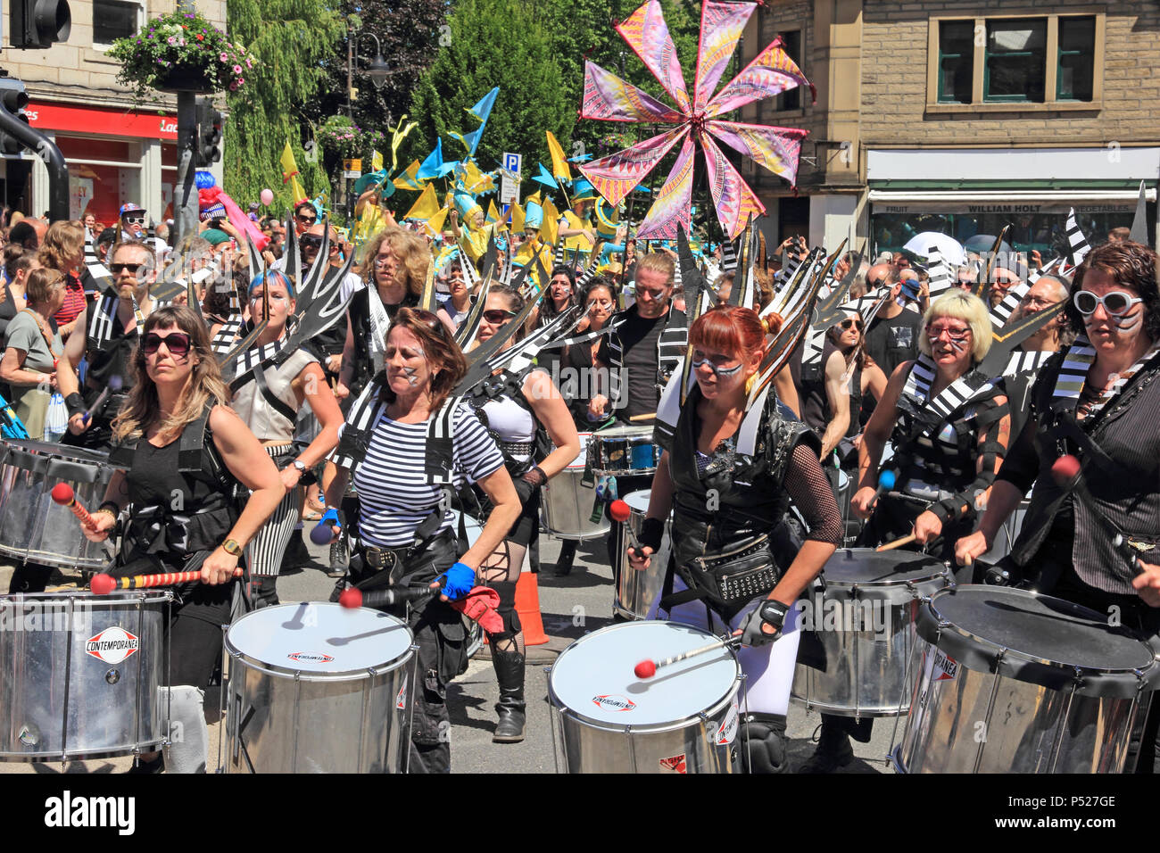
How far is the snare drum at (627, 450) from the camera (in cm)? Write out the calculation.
Endpoints: (586, 452), (660, 452)
Real span: about 39.3 cm
Span in pixels = 660 - 586 = 74 px
Focal length: about 1300 px
Distance from the camera = focal length * real span / span in pixels = 1300 * 39.3 / 74 = 690.4 cm
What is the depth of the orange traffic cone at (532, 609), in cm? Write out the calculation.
Endpoints: (522, 572), (536, 645)
Real span: about 37.6 cm
Span in pixels = sqrt((536 - 522)^2 + (645 - 572)^2) = 74 px
Distance from the camera = focal length * real span / span in pixels = 1300 * 37.6 / 74 = 660.5 cm
